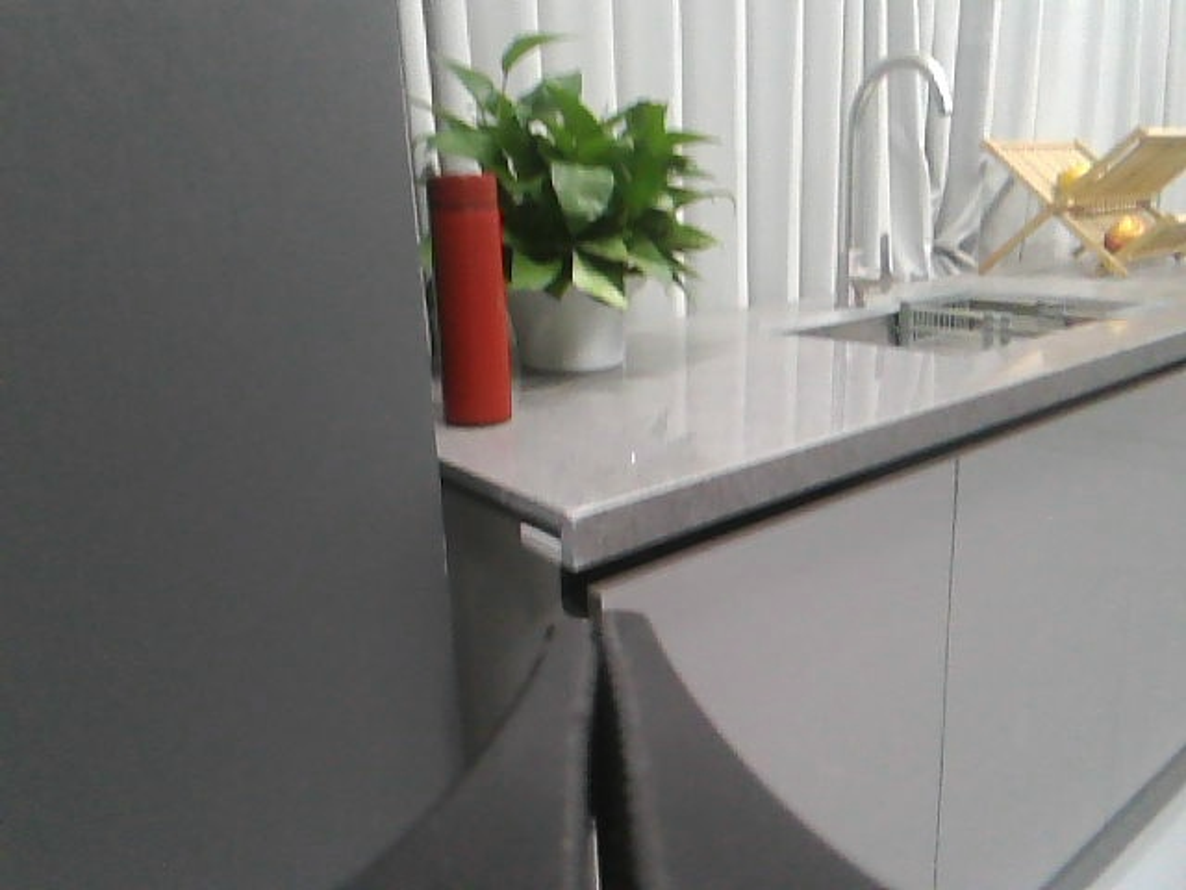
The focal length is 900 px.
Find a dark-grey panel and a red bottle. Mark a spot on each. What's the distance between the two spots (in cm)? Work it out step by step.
Dark-grey panel: at (206, 410), depth ≈ 50.7 cm
Red bottle: at (467, 299), depth ≈ 89.3 cm
Offset across the image ≈ 14.6 cm
Depth offset = 89.3 - 50.7 = 38.6 cm
Straight-line distance = √(offset across the image² + depth offset²) = √(14.6² + 38.6²) = 41.3 cm
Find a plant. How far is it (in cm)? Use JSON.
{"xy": [577, 195], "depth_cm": 104.4}
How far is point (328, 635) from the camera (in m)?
0.589
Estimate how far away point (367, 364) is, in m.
0.568
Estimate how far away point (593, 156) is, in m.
1.085
